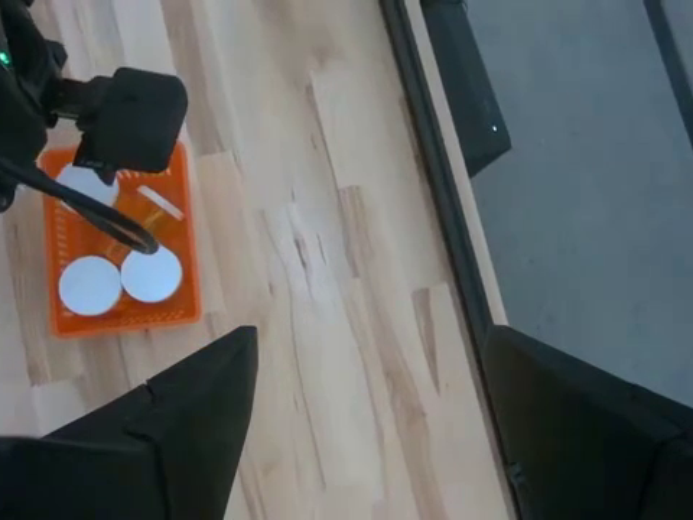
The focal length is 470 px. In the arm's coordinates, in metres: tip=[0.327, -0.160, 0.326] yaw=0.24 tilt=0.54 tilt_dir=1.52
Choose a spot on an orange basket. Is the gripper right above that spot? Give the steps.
Orange basket: at (74, 239)
Spot straight below the gripper: (273, 338)
Offset right in the picture: about -0.173 m
Offset up in the picture: about 0.083 m
Picture right, in the arm's axes = (cos(yaw), sin(yaw)) = (cos(0.24), sin(0.24)) = (0.971, 0.238)
Picture up, in the arm's axes = (-sin(yaw), cos(yaw)) = (-0.238, 0.971)
Move = offset right * picture right + offset up * picture up = -0.173 * (0.971, 0.238) + 0.083 * (-0.238, 0.971) = (-0.188, 0.039) m
New position = tip + move = (0.327, -0.160) + (-0.188, 0.039) = (0.139, -0.121) m
Length of the move = sqrt((-0.188)^2 + 0.039^2) = 0.192 m
Lined up (within 0.02 m)? 0.192 >= 0.02, so no
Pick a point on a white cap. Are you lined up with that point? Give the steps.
White cap: at (90, 279)
Spot straight below the gripper: (273, 338)
Offset right in the picture: about -0.145 m
Offset up in the picture: about 0.044 m
Picture right, in the arm's axes = (cos(yaw), sin(yaw)) = (cos(0.24), sin(0.24)) = (0.971, 0.238)
Picture up, in the arm's axes = (-sin(yaw), cos(yaw)) = (-0.238, 0.971)
Move = offset right * picture right + offset up * picture up = -0.145 * (0.971, 0.238) + 0.044 * (-0.238, 0.971) = (-0.151, 0.008) m
New position = tip + move = (0.327, -0.160) + (-0.151, 0.008) = (0.176, -0.152) m
Length of the move = sqrt((-0.151)^2 + 0.008^2) = 0.151 m
Lined up (within 0.02 m)? 0.151 >= 0.02, so no
